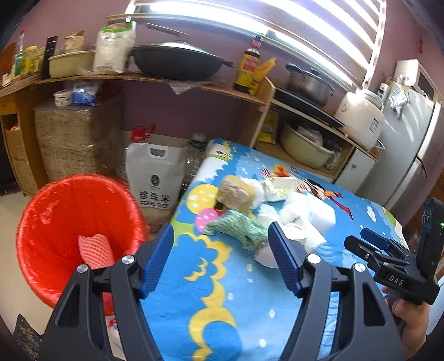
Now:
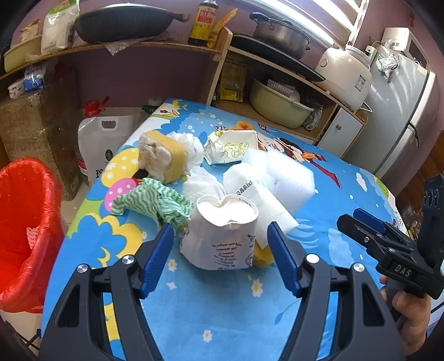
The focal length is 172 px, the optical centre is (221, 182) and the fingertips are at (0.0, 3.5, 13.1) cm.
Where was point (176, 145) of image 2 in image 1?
[250, 189]
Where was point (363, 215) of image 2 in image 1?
[369, 234]
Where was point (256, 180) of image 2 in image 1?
[301, 215]
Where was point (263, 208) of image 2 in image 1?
[306, 232]
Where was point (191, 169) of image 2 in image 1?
[260, 206]
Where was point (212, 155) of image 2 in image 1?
[266, 195]
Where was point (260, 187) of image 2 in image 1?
[304, 219]
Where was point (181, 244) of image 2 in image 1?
[256, 254]
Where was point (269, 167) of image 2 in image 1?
[308, 206]
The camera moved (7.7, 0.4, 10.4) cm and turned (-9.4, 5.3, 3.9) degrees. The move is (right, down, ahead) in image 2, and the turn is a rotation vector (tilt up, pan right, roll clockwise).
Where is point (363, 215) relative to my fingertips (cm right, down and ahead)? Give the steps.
Match in image 1: (369, 234)
Lens distortion: too large to triangulate
Estimated depth ≈ 18.0 cm
Right of the camera ≈ 20.5 cm
Down from the camera ≈ 4.7 cm
Offset = (right, down, depth) - fingertips = (20.5, 4.7, 18.0) - (0.0, 3.5, 13.1) = (20.5, 1.2, 4.9) cm
Between the fingers? no
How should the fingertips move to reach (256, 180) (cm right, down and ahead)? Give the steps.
Match in image 1: (301, 215)
Lens distortion: too large to triangulate
Estimated depth ≈ 17.3 cm
Right of the camera = (x - centre x) · depth / focal length = (256 - 221) · 17.3 / 172 = 3.5 cm
Down from the camera = (y - centre y) · depth / focal length = (180 - 182) · 17.3 / 172 = -0.2 cm
Offset = (right, down, depth) - fingertips = (3.5, -0.2, 17.3) - (0.0, 3.5, 13.1) = (3.5, -3.7, 4.2) cm
Between the fingers? no
